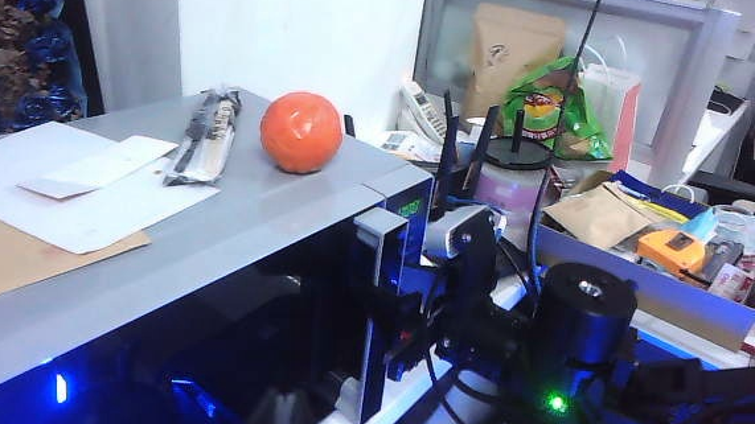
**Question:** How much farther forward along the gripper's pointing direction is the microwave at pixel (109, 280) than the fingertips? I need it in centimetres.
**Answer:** Around 24.5 centimetres to go.

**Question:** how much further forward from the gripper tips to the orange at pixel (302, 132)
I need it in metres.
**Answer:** The orange at pixel (302, 132) is 0.408 metres ahead.

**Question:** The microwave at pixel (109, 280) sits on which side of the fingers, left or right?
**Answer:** I'm going with left.

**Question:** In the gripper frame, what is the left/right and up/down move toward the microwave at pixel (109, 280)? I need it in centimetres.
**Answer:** Go 14.8 centimetres left and 18.4 centimetres down.

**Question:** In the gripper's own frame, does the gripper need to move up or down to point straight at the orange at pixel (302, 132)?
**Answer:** Move down.

